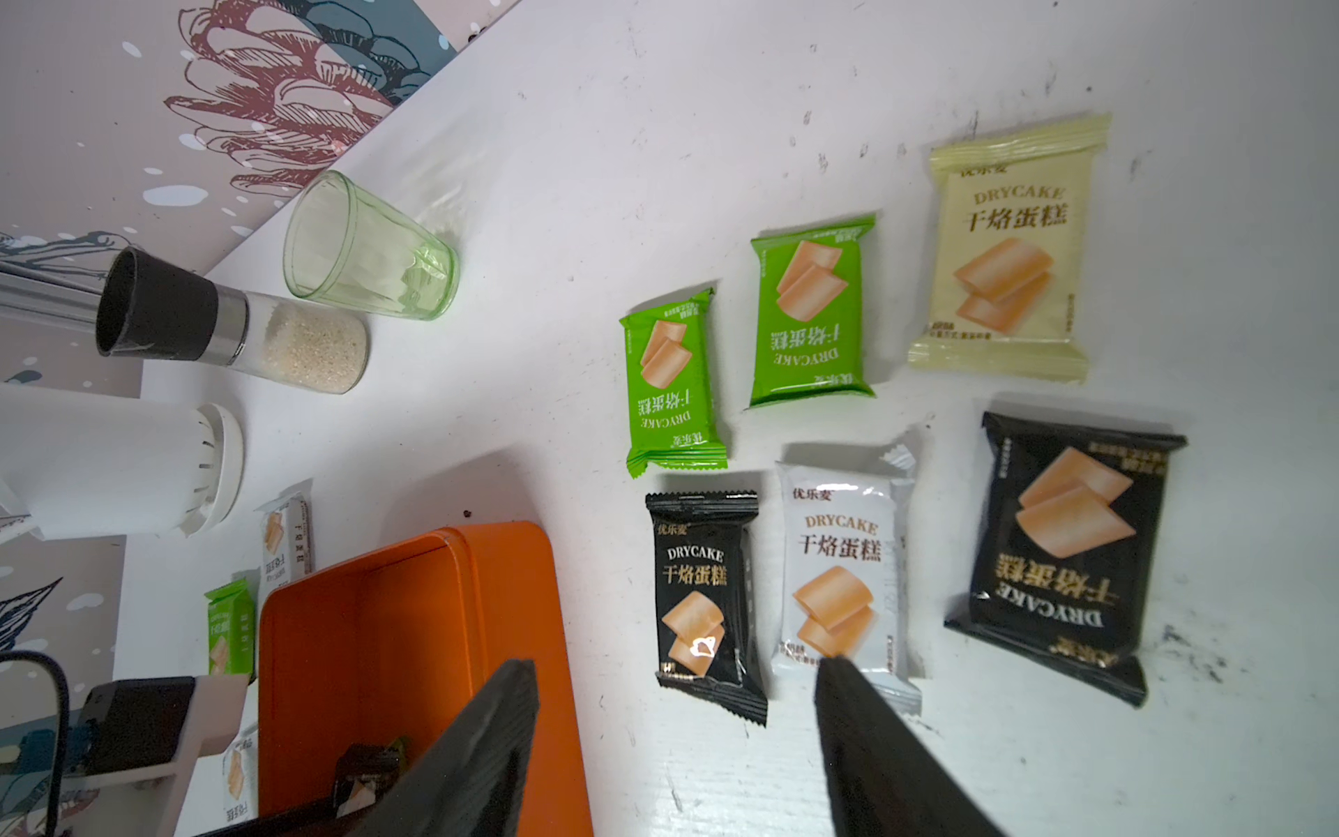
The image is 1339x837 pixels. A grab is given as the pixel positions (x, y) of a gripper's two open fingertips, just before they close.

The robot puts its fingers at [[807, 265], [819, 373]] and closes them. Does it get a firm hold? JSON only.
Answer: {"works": false, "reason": "too_narrow"}

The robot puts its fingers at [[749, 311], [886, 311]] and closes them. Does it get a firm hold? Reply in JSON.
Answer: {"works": true}

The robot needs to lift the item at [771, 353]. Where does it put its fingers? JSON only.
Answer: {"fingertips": [[742, 325], [893, 308]]}

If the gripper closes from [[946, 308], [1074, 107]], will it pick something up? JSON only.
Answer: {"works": false, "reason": "finger_hits_object"}

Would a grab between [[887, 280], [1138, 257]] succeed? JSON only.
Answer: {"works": true}

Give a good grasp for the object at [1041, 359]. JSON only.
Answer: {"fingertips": [[904, 260], [1115, 255]]}

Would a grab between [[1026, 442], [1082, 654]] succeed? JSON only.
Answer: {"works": false, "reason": "too_narrow"}

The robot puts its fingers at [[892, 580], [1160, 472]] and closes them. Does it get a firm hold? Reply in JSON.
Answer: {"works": false, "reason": "finger_hits_object"}

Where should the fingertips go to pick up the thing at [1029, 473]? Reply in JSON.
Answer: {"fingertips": [[943, 517], [1186, 576]]}

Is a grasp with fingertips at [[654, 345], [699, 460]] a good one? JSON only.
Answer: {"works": false, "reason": "too_narrow"}

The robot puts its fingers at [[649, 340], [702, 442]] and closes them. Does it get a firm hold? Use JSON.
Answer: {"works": false, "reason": "too_narrow"}

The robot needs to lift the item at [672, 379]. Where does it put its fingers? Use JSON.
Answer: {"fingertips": [[621, 399], [736, 375]]}

